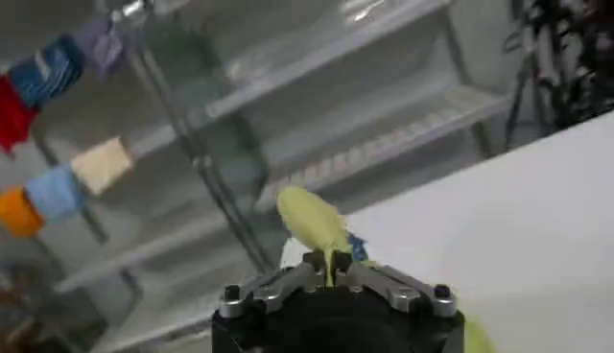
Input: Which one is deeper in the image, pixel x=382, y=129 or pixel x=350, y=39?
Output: pixel x=382, y=129
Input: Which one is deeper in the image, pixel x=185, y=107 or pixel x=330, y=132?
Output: pixel x=330, y=132
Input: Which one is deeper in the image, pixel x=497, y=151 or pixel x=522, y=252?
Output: pixel x=497, y=151
